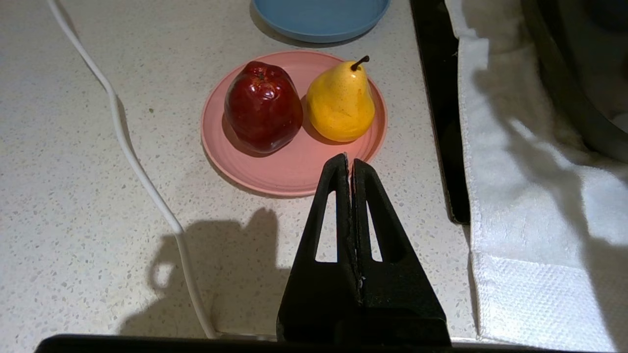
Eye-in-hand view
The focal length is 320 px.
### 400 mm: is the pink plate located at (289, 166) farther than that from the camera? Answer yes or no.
No

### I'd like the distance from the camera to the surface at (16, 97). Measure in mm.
361 mm

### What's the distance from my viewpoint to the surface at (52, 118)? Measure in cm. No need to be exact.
35 cm

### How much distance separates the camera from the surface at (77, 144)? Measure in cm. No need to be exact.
33 cm

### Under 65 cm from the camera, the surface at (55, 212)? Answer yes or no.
Yes

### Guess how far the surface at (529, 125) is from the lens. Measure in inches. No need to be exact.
14 in

